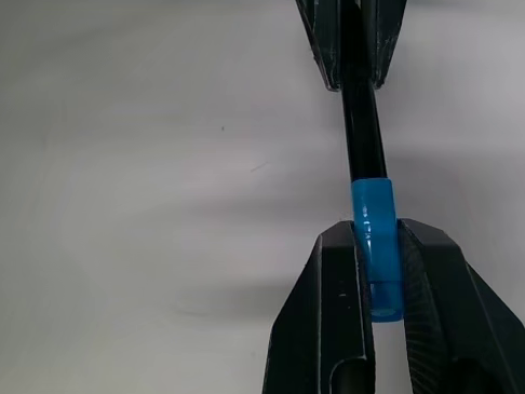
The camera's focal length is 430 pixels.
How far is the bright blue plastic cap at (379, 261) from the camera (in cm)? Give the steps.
Actual size ≈ 3.3 cm
Endpoints: (371, 178), (385, 322)
Size in pixels = √((385 - 371)² + (322 - 178)²) = 145 px
Distance from the camera = focal length · actual size / size in pixels = 430 · 3.3 / 145 = 9.8 cm
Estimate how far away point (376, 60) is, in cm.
12.4
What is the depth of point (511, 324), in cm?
6.5
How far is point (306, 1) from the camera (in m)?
0.118
